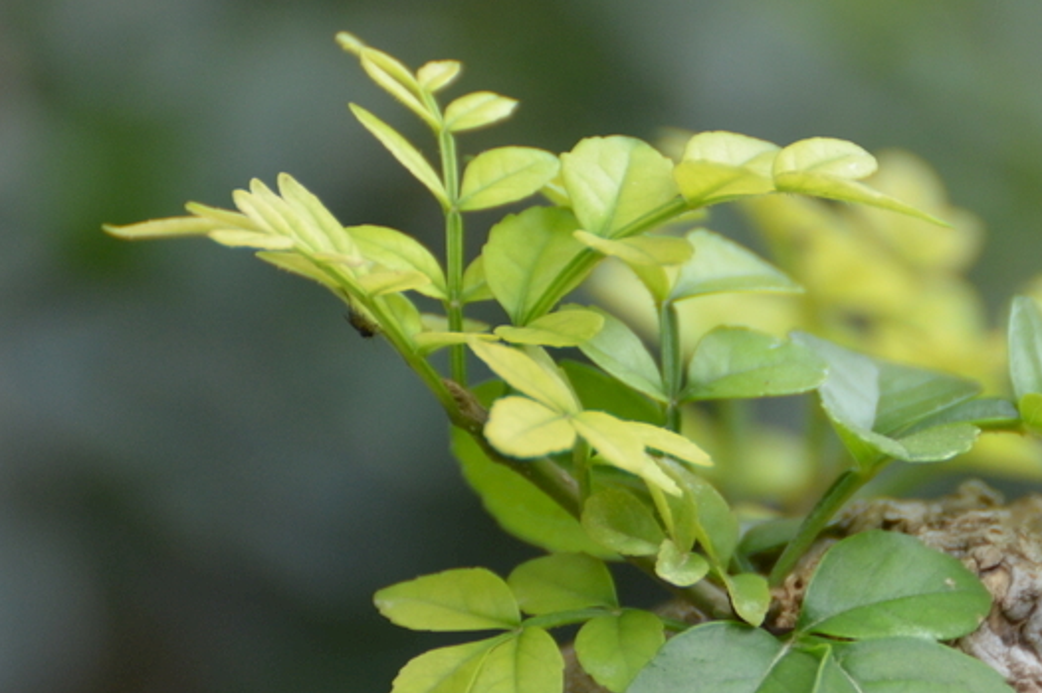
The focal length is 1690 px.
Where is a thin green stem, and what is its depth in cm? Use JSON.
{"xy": [452, 246], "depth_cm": 15.7}
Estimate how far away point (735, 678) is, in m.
0.151
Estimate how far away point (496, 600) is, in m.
0.162
